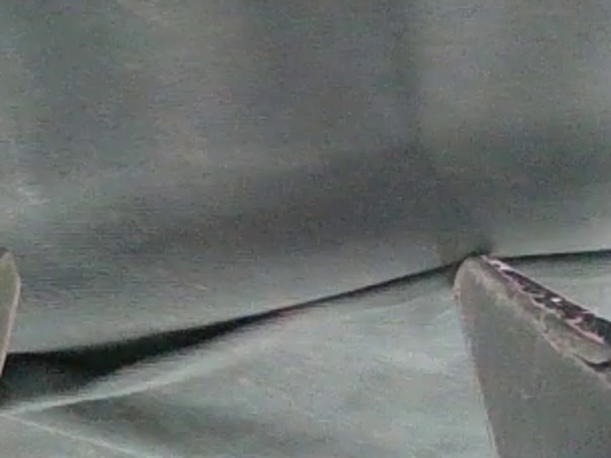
please estimate depth for point <593, 27>
Round it.
About 13cm.
Which is farther from the spot the photo was taken from, point <244, 260> or point <567, 376>?
Point <244, 260>.
Can you tell how much farther the camera is from point <107, 354> than from point <334, 173>? Round it.
About 4cm.
Distance between point <392, 406> and point <242, 75> please
Round it.
About 10cm.
what's the real distance point <567, 376> to point <107, 354>
Round it.
About 12cm.
distance camera point <392, 406>
Round it.
About 20cm.
